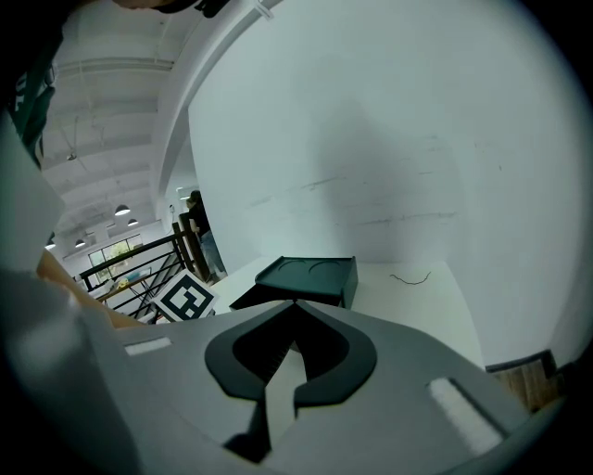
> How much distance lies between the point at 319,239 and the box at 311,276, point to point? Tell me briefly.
Straight line: 0.202 m.
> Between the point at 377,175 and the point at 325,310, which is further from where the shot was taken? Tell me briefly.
The point at 377,175, by depth.
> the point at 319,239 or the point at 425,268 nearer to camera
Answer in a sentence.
The nearer one is the point at 425,268.
